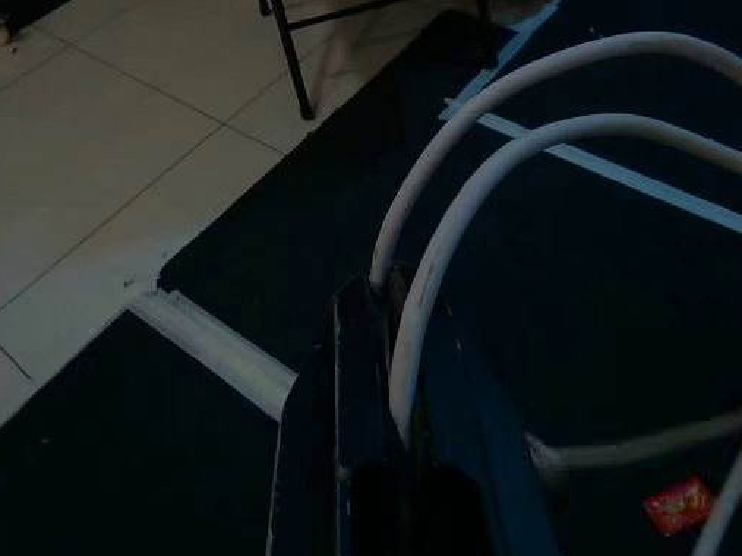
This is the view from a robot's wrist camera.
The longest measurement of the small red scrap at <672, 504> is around 0.07 m.
